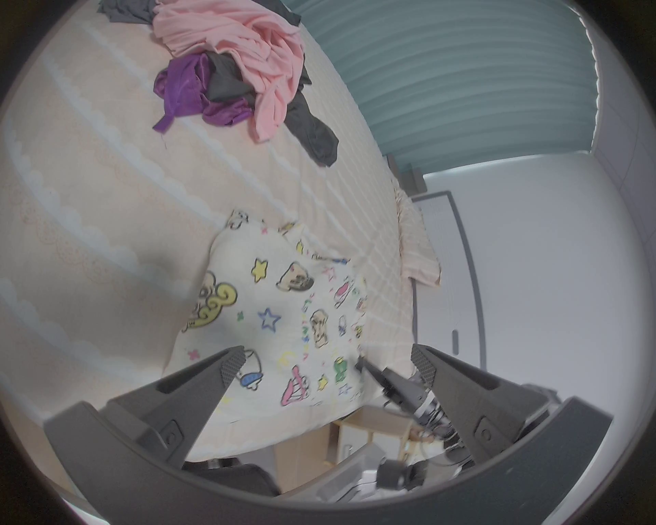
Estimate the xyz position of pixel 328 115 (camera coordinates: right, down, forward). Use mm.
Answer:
(4, -441, 437)

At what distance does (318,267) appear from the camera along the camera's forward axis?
0.745ft

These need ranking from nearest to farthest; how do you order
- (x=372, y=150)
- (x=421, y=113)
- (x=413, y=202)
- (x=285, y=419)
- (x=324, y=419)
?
(x=285, y=419) → (x=324, y=419) → (x=372, y=150) → (x=421, y=113) → (x=413, y=202)

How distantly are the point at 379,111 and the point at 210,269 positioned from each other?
5.267ft

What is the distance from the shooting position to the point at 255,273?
5.62 inches

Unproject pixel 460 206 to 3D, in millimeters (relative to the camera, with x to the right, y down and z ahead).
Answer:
(1109, -464, 1221)

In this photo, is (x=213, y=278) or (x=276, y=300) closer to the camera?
(x=213, y=278)

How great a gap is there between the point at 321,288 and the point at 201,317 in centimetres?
14.1

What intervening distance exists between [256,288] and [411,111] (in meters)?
1.652

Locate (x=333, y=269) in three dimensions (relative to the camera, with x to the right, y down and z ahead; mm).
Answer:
(9, 10, 239)

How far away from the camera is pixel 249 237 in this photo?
0.465 feet

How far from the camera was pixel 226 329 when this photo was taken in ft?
0.365

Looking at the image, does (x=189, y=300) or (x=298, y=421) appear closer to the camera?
(x=189, y=300)

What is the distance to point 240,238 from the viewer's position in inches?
5.36

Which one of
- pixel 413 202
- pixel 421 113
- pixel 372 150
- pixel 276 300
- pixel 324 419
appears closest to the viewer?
pixel 276 300

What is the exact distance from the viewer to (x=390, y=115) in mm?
1098

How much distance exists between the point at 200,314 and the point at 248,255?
0.059 m

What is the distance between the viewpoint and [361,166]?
60.1cm

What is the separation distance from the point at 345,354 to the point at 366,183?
574 mm

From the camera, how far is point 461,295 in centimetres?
96.2

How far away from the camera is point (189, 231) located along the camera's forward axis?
0.443 feet

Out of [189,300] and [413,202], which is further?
[413,202]
